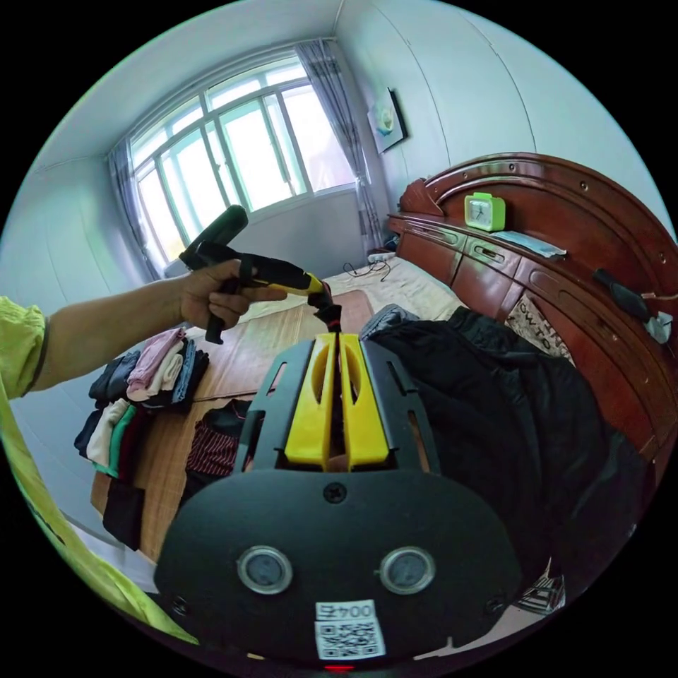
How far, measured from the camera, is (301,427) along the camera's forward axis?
67 mm

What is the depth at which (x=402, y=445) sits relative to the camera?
61 millimetres

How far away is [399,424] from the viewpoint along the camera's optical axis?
2.65 inches

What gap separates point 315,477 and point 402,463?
0.094ft

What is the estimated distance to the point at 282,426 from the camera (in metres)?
0.07

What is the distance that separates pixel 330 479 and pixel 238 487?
27 mm

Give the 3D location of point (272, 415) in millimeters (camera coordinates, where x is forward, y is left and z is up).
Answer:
(70, 26, -27)

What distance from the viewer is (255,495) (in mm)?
42

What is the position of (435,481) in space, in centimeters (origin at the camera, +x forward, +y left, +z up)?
(4.6, -2.8, -4.0)

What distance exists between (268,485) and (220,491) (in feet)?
0.05

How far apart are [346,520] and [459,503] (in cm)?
3.2

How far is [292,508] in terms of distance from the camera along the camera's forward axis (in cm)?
4.0

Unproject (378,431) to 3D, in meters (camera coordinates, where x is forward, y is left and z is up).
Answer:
(0.066, -0.014, -0.031)

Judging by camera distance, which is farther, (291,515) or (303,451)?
(303,451)

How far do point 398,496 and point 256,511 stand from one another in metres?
0.04

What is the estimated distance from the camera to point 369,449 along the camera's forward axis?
61mm

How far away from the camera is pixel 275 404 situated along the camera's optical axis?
7.4cm

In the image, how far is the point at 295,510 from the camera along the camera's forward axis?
0.131ft
